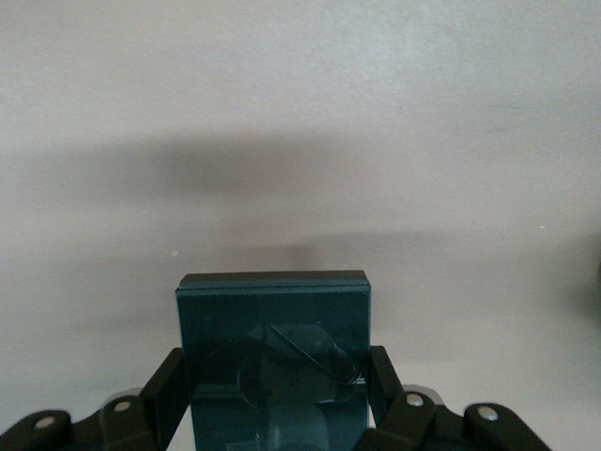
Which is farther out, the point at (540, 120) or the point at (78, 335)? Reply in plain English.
Comparing how far the point at (540, 120) and the point at (78, 335) are from the camera, the farther is the point at (78, 335).

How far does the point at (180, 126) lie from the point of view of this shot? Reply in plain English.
The depth of the point at (180, 126) is 17.5 centimetres.

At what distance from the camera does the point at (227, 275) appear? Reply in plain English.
Relative to the camera, the point at (227, 275) sits at a depth of 13.6 centimetres.

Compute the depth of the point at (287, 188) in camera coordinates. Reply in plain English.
In this image, the depth of the point at (287, 188) is roughly 18.5 centimetres.

